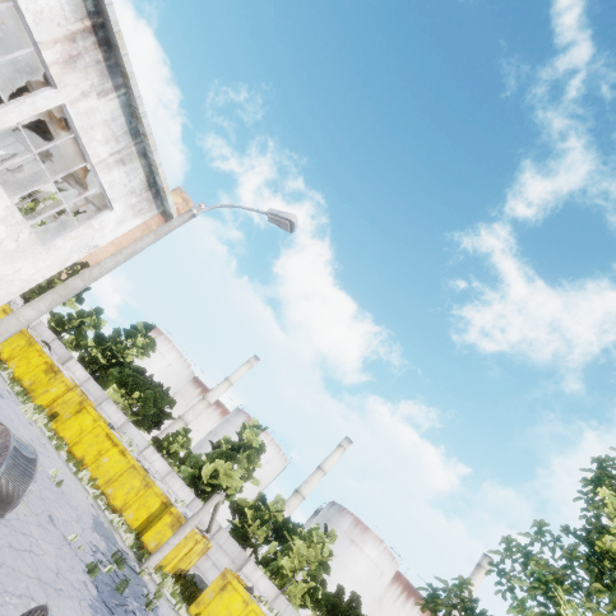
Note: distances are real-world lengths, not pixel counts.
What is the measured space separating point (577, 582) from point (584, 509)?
2.39m

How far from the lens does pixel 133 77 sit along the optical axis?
12230 millimetres

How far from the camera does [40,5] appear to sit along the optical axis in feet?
33.3

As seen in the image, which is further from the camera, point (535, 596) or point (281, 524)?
point (281, 524)

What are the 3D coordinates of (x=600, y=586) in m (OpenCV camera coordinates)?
(4.66, 4.48, 6.34)

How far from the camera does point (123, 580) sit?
1342cm

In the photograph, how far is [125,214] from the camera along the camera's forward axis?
1496 cm

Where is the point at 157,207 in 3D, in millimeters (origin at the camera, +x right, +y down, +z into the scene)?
(-5823, -3791, 15863)

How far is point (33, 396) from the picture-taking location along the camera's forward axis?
82.5 ft

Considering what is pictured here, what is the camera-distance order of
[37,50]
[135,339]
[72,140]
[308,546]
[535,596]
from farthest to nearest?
[135,339] > [308,546] > [72,140] > [37,50] > [535,596]

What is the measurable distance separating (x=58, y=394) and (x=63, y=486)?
11.6m

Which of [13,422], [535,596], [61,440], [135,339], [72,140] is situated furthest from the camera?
[135,339]

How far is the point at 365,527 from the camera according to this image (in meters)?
54.3

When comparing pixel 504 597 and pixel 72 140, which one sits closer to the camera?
pixel 504 597

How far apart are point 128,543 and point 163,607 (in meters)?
4.08

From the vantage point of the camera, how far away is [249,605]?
1929cm

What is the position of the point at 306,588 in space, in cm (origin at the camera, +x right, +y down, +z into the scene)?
(-14, 1961, 2702)

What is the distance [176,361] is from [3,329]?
66338 mm

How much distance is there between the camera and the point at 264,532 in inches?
1234

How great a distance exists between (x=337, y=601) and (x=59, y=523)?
886 inches

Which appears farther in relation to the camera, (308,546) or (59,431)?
(308,546)

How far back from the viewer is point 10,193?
1628 cm

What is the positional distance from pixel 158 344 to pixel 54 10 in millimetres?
66036
